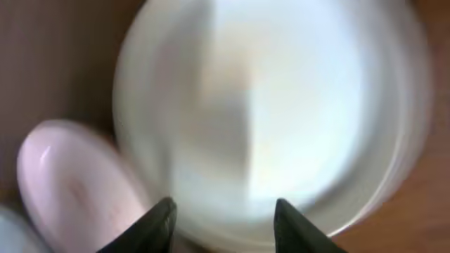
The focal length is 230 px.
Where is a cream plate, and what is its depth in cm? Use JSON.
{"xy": [282, 112], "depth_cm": 15.7}
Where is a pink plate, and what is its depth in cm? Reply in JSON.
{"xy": [60, 178], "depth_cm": 26.8}
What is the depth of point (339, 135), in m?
0.143
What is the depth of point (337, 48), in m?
0.136
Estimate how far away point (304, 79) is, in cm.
14.7
